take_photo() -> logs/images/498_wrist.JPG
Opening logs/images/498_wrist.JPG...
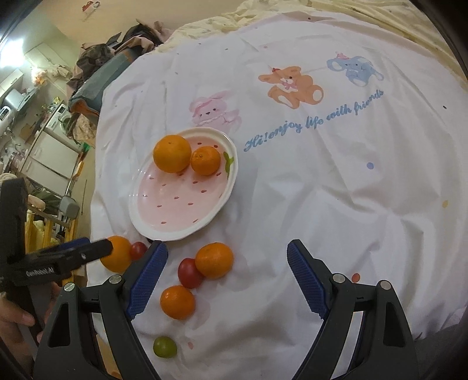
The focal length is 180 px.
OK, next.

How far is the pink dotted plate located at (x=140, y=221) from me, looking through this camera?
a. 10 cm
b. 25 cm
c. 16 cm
b.
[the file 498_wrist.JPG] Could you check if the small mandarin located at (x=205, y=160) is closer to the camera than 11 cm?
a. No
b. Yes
a.
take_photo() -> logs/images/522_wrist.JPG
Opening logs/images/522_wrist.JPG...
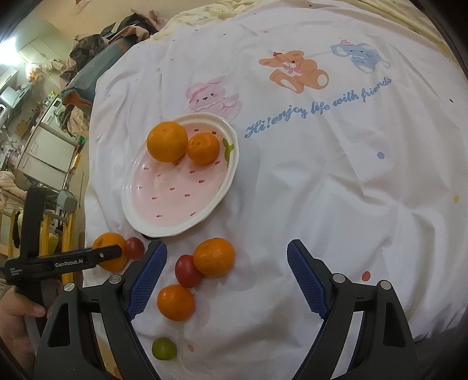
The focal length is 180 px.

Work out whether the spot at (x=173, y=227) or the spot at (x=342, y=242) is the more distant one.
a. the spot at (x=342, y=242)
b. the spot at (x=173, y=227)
b.
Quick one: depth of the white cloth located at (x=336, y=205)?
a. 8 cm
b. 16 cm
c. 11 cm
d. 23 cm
b.
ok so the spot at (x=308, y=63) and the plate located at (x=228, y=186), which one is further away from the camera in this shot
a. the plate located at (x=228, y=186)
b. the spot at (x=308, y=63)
b.
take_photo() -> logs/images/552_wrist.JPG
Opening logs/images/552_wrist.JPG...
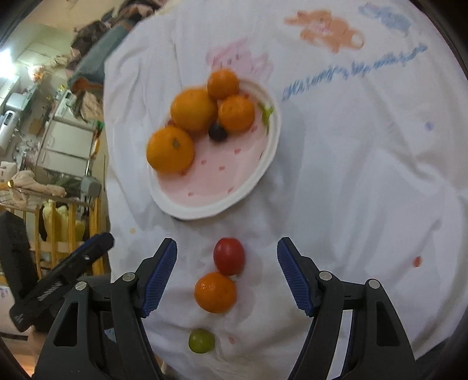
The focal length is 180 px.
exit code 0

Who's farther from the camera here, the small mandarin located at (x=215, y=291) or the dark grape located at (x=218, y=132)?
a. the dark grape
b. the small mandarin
a.
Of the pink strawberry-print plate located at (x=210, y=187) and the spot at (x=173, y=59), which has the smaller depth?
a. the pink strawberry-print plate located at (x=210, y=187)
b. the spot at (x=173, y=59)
a.
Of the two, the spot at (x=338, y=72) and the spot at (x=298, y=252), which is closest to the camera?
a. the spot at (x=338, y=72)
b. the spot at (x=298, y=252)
b.
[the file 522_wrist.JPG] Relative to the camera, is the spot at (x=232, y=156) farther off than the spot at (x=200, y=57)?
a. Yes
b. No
b.
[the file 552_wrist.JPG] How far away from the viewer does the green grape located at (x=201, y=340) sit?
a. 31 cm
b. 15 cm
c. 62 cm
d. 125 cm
b.
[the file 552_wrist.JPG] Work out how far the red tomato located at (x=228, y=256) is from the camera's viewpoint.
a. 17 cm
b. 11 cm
a.
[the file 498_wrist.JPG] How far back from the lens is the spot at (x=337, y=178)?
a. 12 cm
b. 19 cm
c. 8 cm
b.
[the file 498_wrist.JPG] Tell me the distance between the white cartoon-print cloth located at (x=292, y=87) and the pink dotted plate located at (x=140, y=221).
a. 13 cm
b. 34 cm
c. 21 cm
b.
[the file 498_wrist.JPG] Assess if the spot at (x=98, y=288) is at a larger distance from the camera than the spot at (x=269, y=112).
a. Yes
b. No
b.
